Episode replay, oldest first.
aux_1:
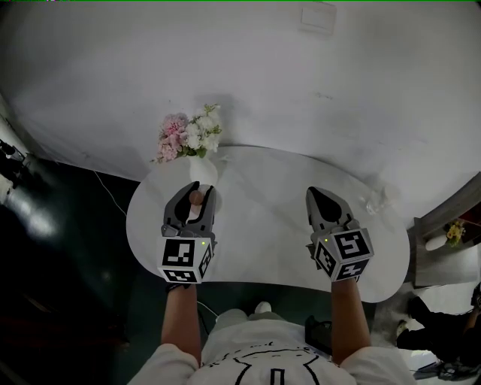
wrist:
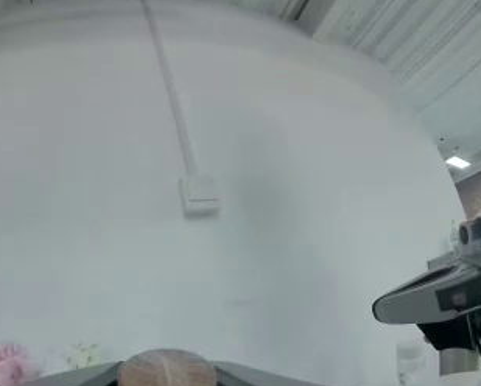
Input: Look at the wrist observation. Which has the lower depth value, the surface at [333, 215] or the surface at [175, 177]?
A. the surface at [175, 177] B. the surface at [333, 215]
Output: A. the surface at [175, 177]
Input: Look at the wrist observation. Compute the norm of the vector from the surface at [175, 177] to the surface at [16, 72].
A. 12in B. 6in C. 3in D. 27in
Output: D. 27in
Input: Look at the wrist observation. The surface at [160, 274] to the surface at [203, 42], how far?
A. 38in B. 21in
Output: A. 38in
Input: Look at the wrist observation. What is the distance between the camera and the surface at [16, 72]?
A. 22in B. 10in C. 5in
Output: A. 22in
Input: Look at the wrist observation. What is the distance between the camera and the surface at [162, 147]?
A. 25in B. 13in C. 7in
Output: A. 25in
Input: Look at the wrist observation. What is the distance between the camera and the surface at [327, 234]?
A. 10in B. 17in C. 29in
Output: C. 29in
